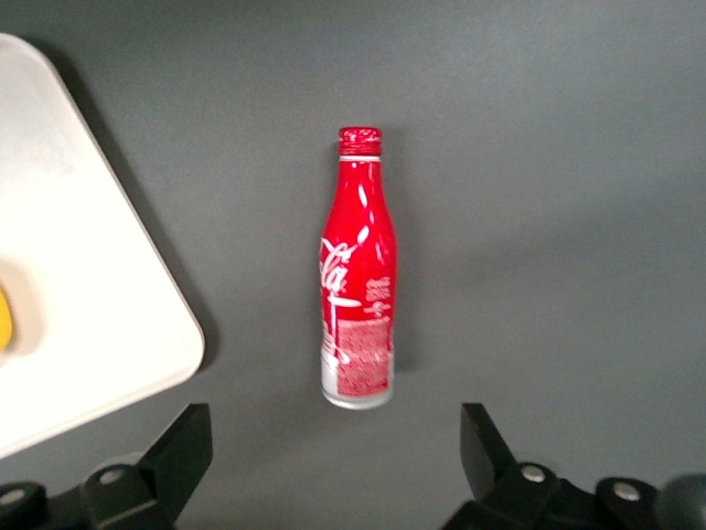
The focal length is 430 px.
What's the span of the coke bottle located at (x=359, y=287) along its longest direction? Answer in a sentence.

The span of the coke bottle located at (x=359, y=287) along its longest direction is 0.186m.

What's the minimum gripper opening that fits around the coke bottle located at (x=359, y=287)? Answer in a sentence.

The real width of the coke bottle located at (x=359, y=287) is roughly 0.051m.

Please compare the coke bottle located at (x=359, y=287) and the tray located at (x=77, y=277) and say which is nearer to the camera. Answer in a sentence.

For the coke bottle located at (x=359, y=287) versus the tray located at (x=77, y=277), closer to the camera is the coke bottle.

